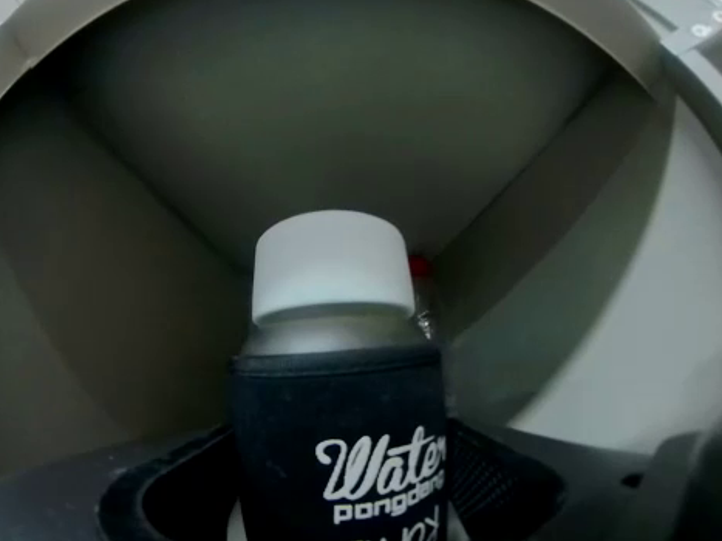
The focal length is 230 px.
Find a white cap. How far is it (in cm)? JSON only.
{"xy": [314, 258], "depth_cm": 8.6}
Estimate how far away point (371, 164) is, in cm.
14.1
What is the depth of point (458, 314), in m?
0.246
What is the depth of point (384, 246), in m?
0.093
